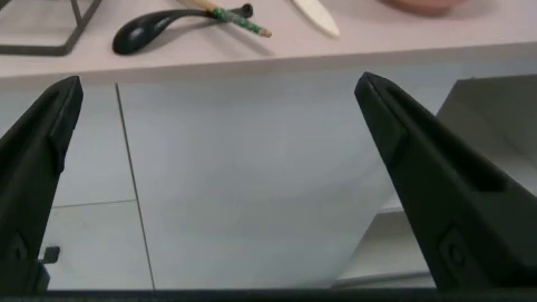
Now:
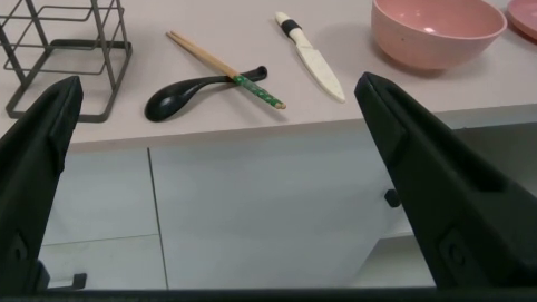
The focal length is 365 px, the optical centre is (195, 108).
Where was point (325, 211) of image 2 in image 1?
[319, 174]
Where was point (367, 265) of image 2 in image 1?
[362, 245]
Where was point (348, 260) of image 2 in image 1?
[344, 236]
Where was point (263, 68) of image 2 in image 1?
[248, 6]
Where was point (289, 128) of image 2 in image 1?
[276, 63]
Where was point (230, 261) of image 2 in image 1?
[216, 234]
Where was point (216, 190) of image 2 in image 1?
[197, 144]
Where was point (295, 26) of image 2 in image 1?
out of view
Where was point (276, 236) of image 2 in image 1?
[266, 205]
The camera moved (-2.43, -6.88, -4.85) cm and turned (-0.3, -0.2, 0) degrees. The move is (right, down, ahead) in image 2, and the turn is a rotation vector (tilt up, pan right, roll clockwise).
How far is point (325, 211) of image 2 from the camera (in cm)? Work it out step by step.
Same point in image 1: (319, 174)
Lens distortion: small
With the camera's turn undone = (319, 174) rotated by (0.3, 0.2, 0) degrees = (320, 172)
Disparity in y = 172 − 211 = -39 px
Pixels from centre = 172 − 108 = 64 px
Depth = (focal length × move down − pixels from centre × move ahead) ÷ disparity = (365 × (-6.88) − 64 × (-4.85)) ÷ (-39) = (-2511.2 − (-310.4)) ÷ (-39) = -2200.8 ÷ (-39) = 56.4 cm
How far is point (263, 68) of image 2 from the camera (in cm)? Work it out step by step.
Same point in image 1: (248, 6)
Lens distortion: small
With the camera's turn undone = (248, 6) rotated by (0.3, 0.2, 0) degrees = (249, 4)
Disparity in y = 4 − 68 = -64 px
Pixels from centre = 4 − 108 = -104 px
Depth = (focal length × move down − pixels from centre × move ahead) ÷ disparity = (365 × (-6.88) − (-104) × (-4.85)) ÷ (-64) = (-2511.2 − 504.4) ÷ (-64) = -3015.6 ÷ (-64) = 47.1 cm
